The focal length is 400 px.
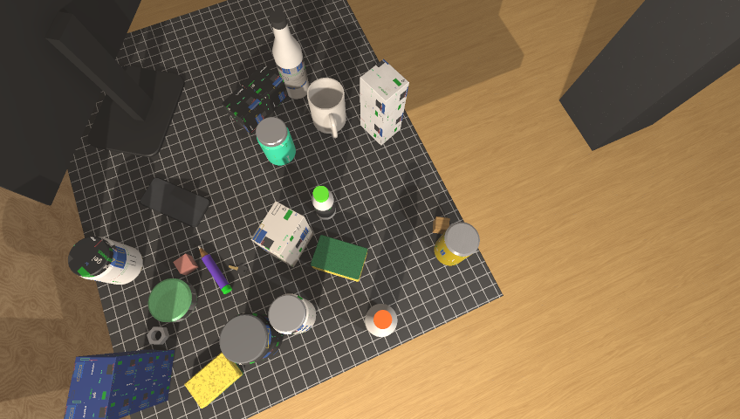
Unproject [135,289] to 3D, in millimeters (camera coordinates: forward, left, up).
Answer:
(820, 484, -165)

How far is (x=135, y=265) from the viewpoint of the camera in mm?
804

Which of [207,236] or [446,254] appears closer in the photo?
[446,254]

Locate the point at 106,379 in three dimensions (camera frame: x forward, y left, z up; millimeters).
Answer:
(591, 393, -253)

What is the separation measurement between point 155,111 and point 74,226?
432mm

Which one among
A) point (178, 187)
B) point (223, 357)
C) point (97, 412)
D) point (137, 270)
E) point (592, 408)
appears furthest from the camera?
point (592, 408)

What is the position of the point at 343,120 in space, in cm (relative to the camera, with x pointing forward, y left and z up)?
(90.9, 6.1, 20.5)

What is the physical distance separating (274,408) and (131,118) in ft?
3.494

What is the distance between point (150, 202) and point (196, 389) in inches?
15.86

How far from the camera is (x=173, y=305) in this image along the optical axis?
77.8 cm

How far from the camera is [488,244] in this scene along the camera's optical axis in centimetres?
159.8

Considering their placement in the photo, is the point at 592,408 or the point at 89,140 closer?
the point at 89,140

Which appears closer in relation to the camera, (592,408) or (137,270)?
(137,270)

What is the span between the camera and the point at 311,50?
994 mm

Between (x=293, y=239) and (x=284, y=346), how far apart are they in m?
0.228

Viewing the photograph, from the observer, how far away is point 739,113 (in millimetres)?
1794

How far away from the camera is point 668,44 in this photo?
122.9 cm

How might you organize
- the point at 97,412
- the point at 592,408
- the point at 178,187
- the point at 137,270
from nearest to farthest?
the point at 97,412
the point at 137,270
the point at 178,187
the point at 592,408

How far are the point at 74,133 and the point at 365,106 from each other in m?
0.565

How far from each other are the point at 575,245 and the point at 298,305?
1330 mm

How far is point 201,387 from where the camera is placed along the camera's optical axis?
0.743 meters

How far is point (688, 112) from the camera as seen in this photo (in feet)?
5.873

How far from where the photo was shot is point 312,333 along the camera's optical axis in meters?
0.801
